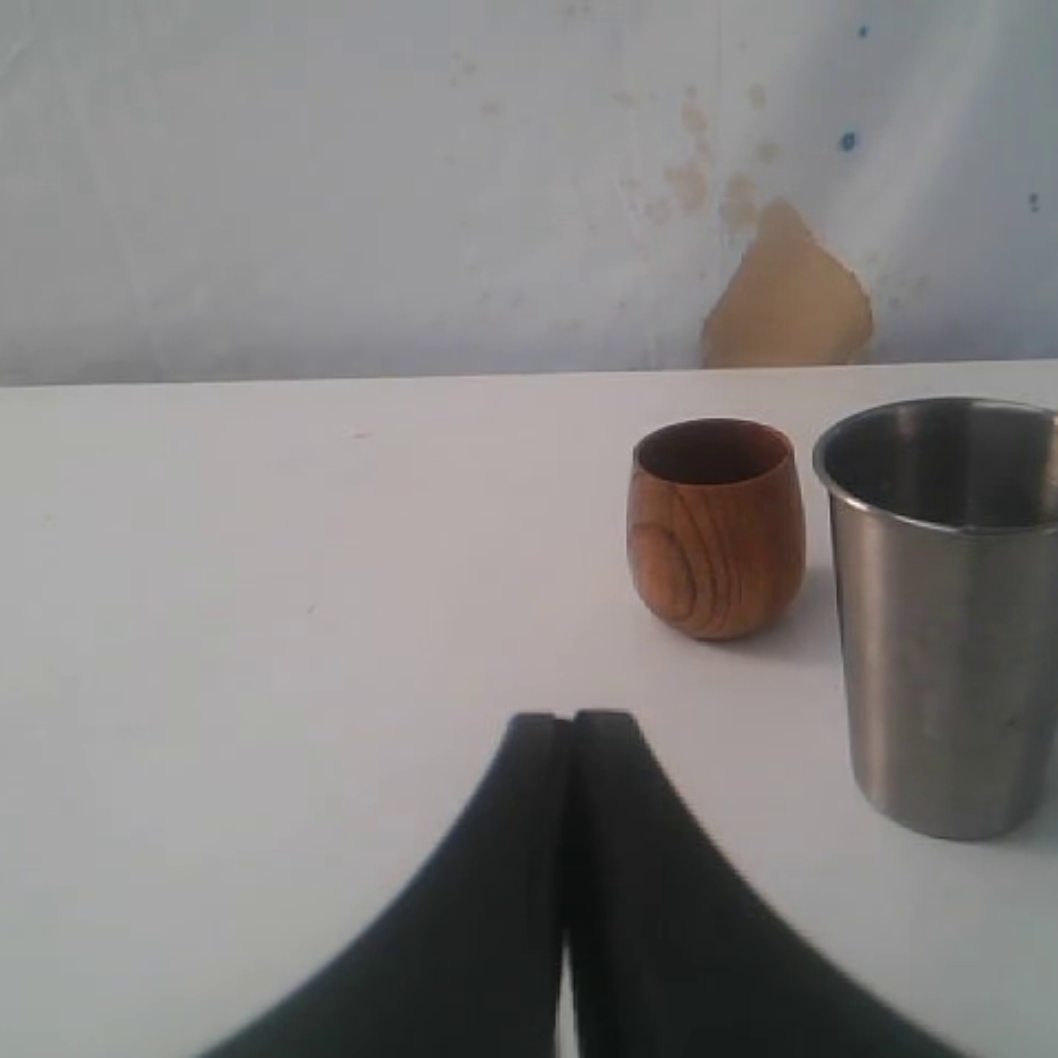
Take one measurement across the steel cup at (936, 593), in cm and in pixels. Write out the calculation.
True span ≈ 13.3 cm
Edge pixels: (872, 801), (995, 402)
Span in the image = sqrt((995 - 872)^2 + (801 - 402)^2) = 418 px
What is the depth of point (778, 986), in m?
0.069
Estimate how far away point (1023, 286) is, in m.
0.706
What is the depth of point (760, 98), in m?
0.668
